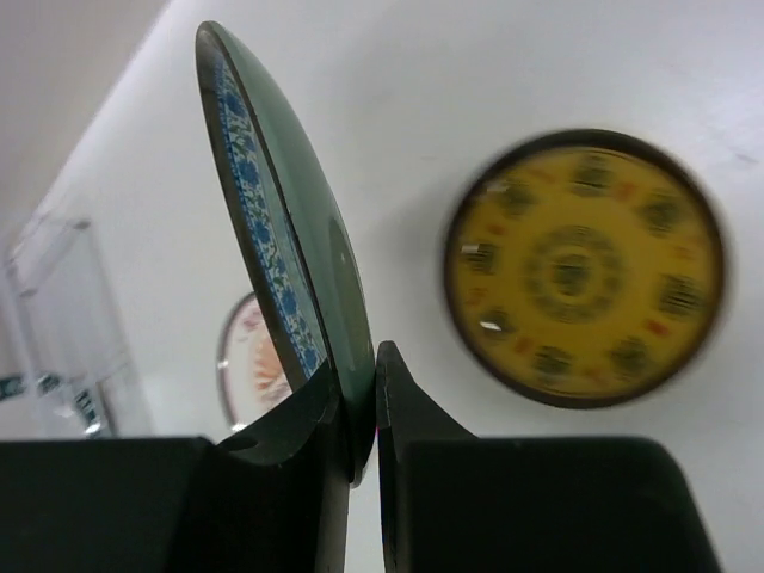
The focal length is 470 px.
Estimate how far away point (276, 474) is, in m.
0.044
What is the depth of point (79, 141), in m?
0.607
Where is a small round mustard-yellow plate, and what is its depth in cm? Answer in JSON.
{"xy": [585, 262], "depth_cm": 25.7}
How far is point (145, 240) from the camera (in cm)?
53.4
